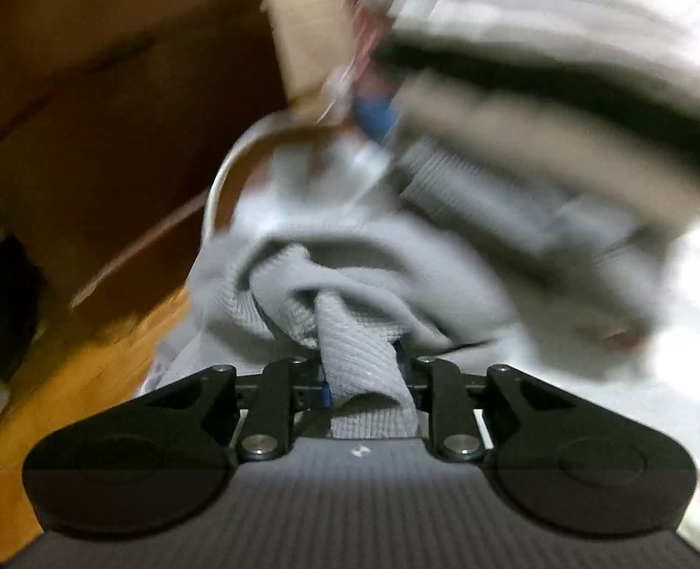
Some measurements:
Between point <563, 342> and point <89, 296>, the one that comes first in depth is point <563, 342>.
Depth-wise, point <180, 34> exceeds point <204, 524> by 23.6cm.
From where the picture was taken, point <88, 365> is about 32.4cm away.
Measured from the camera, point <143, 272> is 36.9cm away.
